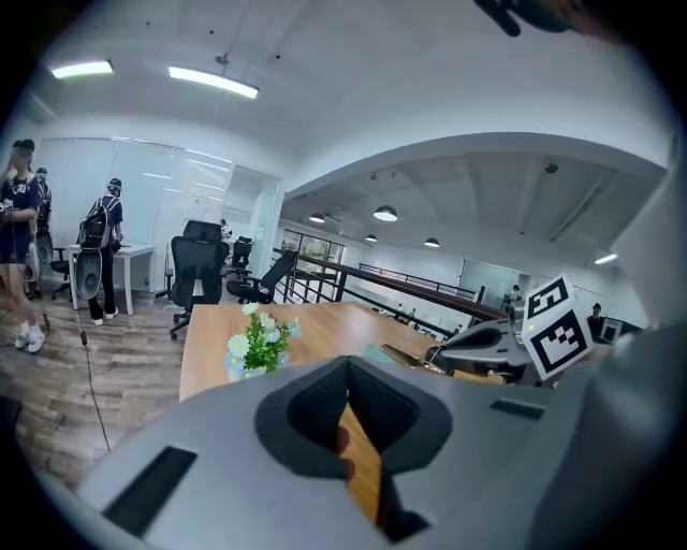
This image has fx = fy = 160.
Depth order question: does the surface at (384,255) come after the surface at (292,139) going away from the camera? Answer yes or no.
yes

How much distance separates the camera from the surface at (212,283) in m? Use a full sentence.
The surface at (212,283) appears at a camera distance of 1.26 meters.

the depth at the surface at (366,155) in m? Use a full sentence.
The surface at (366,155) is at a depth of 1.41 meters.

